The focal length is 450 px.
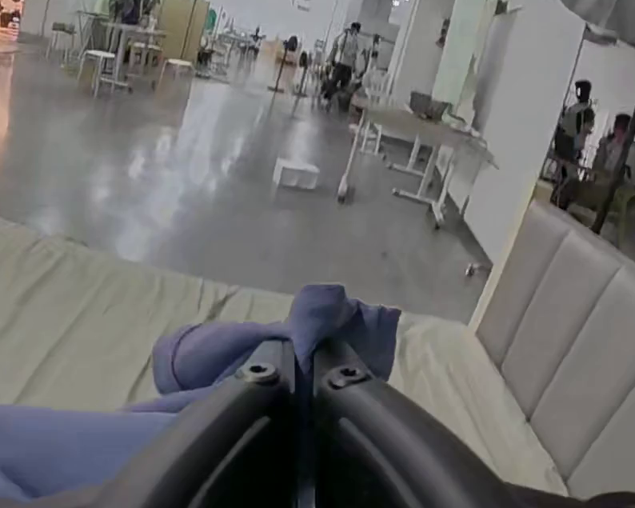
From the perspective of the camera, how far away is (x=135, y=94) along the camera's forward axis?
473.6 centimetres

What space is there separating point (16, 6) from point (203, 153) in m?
5.401

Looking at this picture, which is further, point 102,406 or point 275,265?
point 275,265

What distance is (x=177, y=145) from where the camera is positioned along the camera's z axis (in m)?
3.581

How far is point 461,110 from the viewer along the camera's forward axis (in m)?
3.477

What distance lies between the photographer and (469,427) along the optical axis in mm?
767

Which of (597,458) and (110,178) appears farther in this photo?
(110,178)

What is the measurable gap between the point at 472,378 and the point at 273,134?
4.201 metres

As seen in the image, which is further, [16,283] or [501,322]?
[501,322]

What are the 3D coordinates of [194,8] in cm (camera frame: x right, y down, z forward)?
(-184.9, -357.1, 585.4)

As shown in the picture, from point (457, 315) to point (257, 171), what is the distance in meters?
2.003

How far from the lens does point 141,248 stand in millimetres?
2018

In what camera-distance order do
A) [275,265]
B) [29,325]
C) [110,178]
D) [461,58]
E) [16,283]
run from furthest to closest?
[461,58] → [110,178] → [275,265] → [16,283] → [29,325]

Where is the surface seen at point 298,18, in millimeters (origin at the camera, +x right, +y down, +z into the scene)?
(-292, -3681, 6447)

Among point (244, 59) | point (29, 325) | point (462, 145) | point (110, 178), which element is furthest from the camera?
point (244, 59)

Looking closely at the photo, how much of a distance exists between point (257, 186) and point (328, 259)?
1033mm

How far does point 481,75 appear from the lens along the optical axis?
3.617m

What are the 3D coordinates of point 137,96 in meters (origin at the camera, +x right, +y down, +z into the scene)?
(-2.079, -1.732, 4.688)

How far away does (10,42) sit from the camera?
5434 millimetres

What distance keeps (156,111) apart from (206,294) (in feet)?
13.167

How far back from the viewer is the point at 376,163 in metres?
4.760

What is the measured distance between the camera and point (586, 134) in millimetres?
4152

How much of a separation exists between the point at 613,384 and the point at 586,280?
19.9 cm
